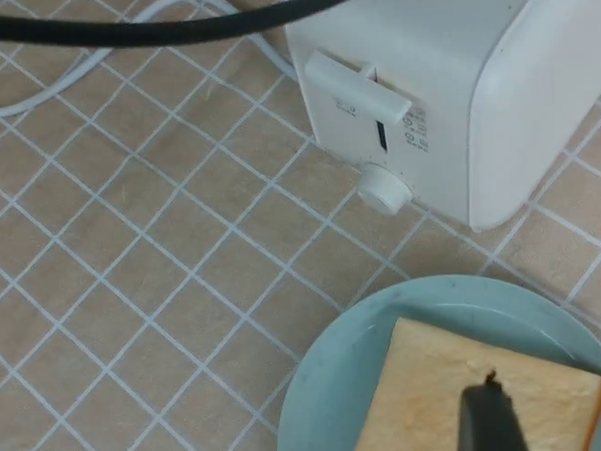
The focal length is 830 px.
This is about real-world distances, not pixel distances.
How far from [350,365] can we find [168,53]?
0.932 feet

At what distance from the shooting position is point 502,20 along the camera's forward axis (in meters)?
0.359

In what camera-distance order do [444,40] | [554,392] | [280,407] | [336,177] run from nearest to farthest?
1. [444,40]
2. [554,392]
3. [280,407]
4. [336,177]

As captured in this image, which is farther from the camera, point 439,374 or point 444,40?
point 439,374

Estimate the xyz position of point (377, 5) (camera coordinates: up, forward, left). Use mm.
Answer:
(100, 380, -35)

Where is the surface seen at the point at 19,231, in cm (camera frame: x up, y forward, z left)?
(-0.5, 57.9, 19.6)

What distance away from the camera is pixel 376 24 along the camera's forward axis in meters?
0.377

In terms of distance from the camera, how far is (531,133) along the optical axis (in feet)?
1.354

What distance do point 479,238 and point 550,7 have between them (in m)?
0.172

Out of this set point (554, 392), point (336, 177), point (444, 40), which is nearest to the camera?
point (444, 40)

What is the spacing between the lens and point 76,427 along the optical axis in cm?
50.6

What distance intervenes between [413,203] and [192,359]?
0.553ft

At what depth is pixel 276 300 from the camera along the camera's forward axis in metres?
0.513

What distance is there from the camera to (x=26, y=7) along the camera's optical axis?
67.2 centimetres

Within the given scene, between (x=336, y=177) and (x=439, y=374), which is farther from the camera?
(x=336, y=177)

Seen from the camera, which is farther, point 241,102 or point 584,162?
point 241,102

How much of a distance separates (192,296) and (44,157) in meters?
0.168

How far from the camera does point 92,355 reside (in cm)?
52.5

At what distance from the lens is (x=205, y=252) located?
540mm

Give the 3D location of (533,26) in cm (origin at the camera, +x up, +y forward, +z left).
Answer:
(8.5, 35.8, -9.9)

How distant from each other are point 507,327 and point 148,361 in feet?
0.715

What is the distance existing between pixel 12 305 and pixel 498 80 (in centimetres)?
36.0

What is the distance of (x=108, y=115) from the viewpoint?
23.92 inches
